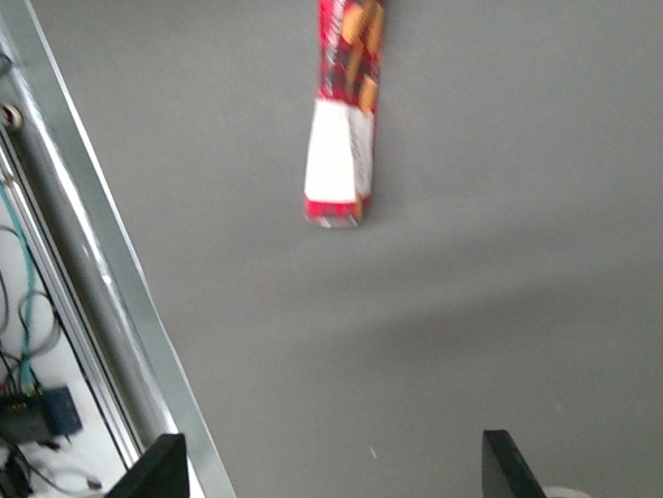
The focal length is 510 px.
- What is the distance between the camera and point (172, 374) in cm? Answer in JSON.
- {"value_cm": 58.1}
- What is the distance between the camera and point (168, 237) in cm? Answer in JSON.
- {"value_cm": 54.6}
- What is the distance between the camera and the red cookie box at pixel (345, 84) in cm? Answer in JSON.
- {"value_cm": 39.5}
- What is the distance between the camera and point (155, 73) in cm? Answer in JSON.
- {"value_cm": 51.2}
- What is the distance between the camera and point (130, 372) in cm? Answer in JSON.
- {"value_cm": 59.0}
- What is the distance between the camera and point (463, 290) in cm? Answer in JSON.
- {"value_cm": 51.0}
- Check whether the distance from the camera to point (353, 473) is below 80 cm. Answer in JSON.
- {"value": true}
